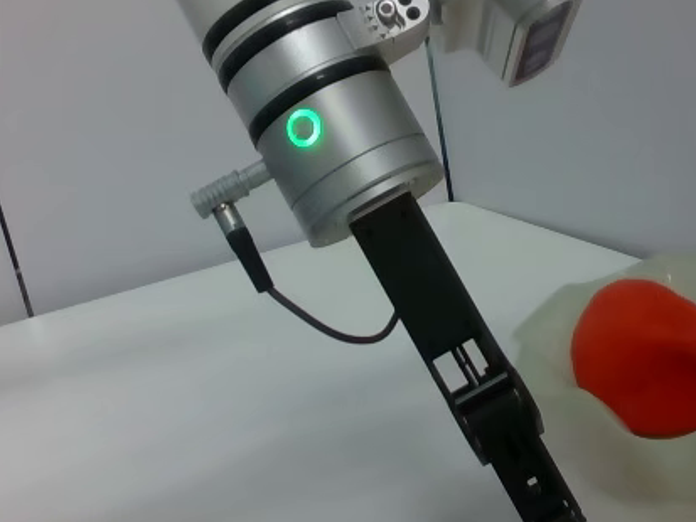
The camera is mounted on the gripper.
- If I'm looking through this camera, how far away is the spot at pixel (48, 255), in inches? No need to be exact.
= 36
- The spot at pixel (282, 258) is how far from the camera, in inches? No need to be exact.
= 36
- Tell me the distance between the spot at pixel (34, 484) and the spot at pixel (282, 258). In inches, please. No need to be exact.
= 15
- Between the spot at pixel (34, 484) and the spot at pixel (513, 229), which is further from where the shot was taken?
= spot at pixel (513, 229)
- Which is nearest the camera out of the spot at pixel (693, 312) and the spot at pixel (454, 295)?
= spot at pixel (454, 295)
